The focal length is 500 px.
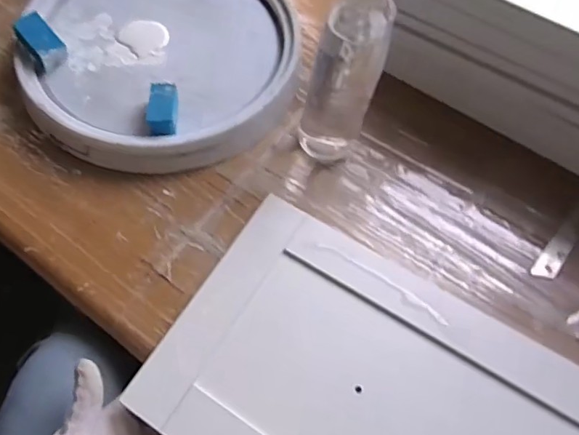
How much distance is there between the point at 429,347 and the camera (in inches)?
16.37

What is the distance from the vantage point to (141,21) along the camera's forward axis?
0.535 metres

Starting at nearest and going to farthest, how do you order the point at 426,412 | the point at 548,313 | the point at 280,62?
1. the point at 426,412
2. the point at 548,313
3. the point at 280,62

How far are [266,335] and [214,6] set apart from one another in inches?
14.61

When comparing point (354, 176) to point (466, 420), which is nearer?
point (466, 420)

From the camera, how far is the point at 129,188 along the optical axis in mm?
459

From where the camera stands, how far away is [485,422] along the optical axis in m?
0.401

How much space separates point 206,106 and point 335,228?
17.5 centimetres

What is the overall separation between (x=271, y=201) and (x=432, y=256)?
0.489 ft

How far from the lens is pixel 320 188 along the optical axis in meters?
0.487

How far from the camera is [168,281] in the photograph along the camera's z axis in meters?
0.419

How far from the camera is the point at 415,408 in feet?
1.315

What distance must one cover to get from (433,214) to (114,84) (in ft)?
1.113

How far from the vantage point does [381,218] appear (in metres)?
0.474

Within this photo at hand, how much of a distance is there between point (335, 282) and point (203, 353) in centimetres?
12.6

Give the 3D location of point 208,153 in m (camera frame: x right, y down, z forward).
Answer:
(-0.081, -0.062, 0.479)

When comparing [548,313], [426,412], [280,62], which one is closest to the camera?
[426,412]

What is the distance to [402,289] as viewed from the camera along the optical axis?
43.6 cm

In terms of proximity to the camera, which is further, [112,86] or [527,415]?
[112,86]

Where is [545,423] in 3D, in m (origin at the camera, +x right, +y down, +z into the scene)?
(0.186, 0.154, 0.401)

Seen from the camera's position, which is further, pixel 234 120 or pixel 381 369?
pixel 234 120

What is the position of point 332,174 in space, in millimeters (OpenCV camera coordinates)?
(38, -42, 496)

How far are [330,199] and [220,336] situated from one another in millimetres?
169
